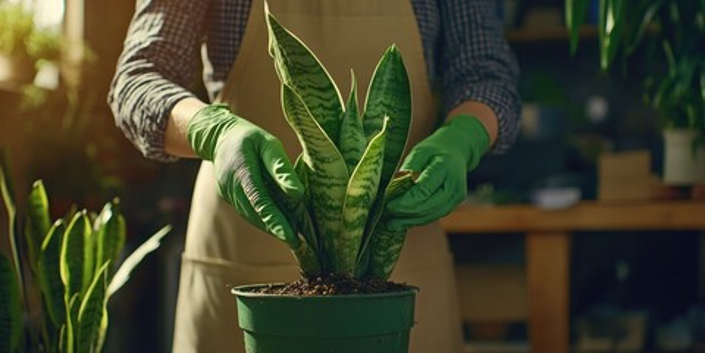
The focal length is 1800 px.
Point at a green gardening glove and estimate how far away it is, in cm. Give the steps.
Location: (246, 166)
Opposite edges: (203, 108), (297, 244)
Span in pixels = sqrt((297 - 203)^2 + (244 - 108)^2) = 165 px
True span: about 19.3 cm
Distance from the camera = focal length * true span / span in pixels = 1800 * 19.3 / 165 = 210.5 cm
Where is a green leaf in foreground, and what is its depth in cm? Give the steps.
Location: (319, 168)
Opposite edges: (290, 87), (331, 249)
Span in pixels = sqrt((331 - 290)^2 + (249 - 87)^2) = 167 px
True span: about 18.6 cm
Distance from the camera = focal length * true span / span in pixels = 1800 * 18.6 / 167 = 200.5 cm
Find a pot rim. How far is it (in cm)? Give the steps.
Location: (250, 293)
Opposite edges: (231, 291), (417, 291)
Span in pixels = 417 - 231 = 186 px
True span: about 20.7 cm
Distance from the camera = focal length * true span / span in pixels = 1800 * 20.7 / 186 = 200.3 cm
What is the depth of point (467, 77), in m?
2.68
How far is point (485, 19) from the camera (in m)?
2.71
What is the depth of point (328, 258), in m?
2.04
